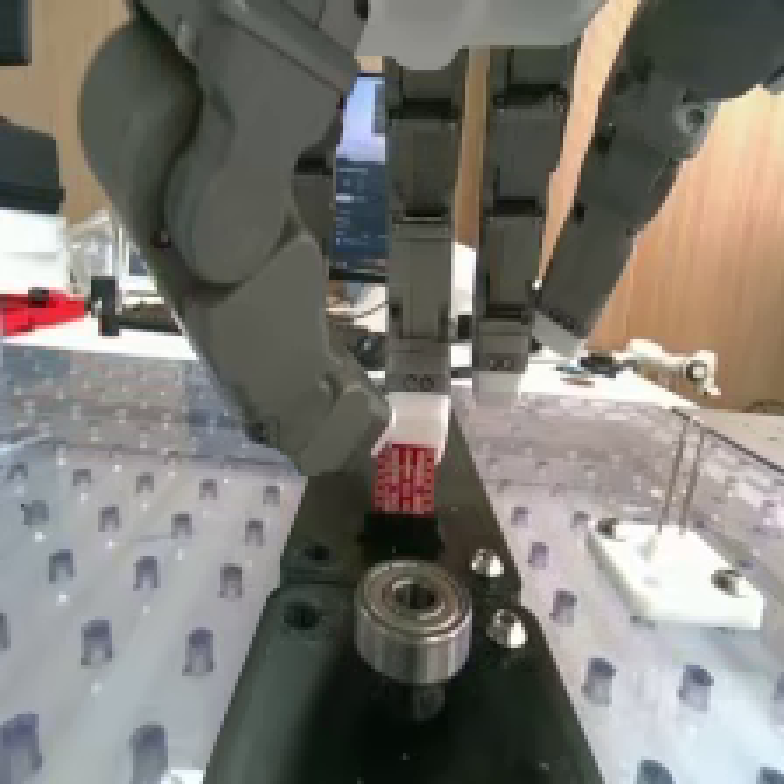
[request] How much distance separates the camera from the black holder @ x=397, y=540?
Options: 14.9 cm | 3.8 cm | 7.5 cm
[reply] 14.9 cm
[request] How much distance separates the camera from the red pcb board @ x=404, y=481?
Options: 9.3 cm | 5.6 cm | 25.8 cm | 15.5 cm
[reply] 15.5 cm
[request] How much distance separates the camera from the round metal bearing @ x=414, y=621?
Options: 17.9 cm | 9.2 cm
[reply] 9.2 cm
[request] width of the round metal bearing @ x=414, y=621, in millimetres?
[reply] 22 mm
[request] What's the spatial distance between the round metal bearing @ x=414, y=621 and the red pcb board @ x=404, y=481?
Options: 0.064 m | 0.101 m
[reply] 0.064 m
